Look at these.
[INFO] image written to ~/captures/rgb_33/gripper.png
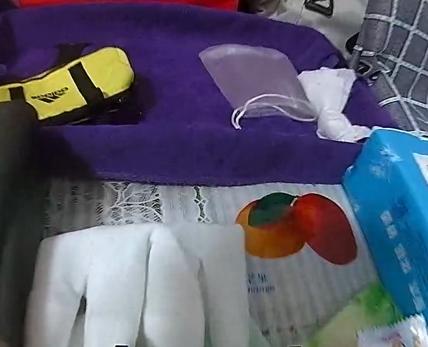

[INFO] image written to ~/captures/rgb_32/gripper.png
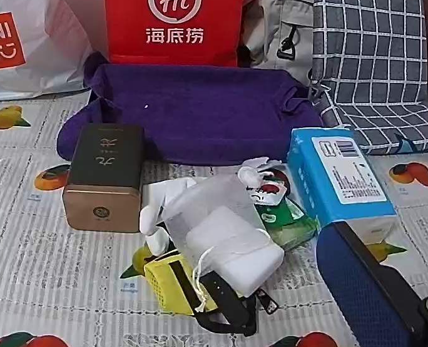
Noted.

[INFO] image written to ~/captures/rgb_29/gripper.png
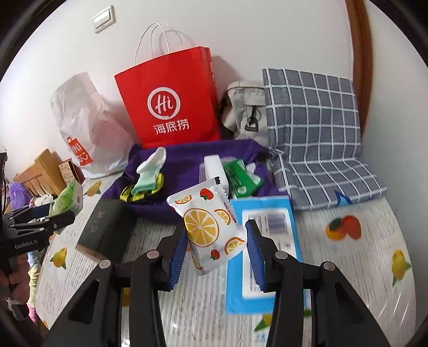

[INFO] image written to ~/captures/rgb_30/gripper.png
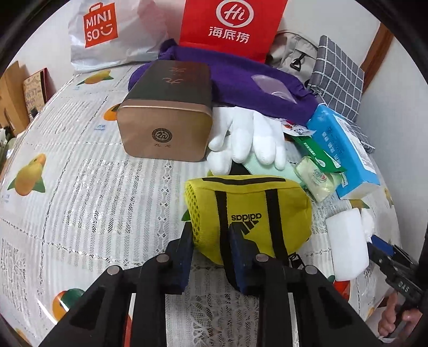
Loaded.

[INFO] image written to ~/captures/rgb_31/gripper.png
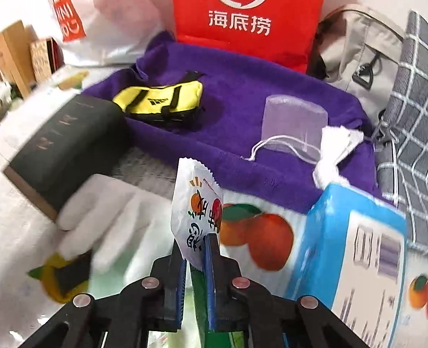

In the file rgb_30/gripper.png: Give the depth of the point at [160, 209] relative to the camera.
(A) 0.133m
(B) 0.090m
A
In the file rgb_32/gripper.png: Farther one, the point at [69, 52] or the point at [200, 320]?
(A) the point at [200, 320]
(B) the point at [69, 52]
B
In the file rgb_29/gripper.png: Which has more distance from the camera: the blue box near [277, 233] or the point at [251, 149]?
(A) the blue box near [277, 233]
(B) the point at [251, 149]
B
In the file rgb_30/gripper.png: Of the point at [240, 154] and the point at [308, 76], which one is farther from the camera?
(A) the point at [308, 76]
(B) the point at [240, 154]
A
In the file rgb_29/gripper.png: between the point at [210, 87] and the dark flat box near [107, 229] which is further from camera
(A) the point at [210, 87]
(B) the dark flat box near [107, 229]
A
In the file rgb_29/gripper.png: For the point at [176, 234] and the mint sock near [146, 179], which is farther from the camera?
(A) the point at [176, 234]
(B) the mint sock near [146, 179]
B
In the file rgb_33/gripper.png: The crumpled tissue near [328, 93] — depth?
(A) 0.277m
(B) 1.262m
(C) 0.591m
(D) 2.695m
A
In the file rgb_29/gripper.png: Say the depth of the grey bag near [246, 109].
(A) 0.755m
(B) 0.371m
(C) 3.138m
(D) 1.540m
B
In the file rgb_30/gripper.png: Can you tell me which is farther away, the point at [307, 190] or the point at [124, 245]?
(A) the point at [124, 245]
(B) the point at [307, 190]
B
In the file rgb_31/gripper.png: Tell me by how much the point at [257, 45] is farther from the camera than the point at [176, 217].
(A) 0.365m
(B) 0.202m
B
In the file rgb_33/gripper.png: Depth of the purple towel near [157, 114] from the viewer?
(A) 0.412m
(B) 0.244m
B
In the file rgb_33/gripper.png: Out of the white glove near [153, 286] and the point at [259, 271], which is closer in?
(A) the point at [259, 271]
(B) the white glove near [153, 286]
B
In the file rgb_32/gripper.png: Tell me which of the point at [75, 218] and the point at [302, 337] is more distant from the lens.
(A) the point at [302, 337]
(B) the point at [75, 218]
B
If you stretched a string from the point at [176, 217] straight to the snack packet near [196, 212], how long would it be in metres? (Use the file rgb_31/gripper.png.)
0.014m
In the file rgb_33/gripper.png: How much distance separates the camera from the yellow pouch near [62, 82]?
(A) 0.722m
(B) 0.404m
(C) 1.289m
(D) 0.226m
D
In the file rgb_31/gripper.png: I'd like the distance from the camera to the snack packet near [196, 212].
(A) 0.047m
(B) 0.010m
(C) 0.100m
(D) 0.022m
C
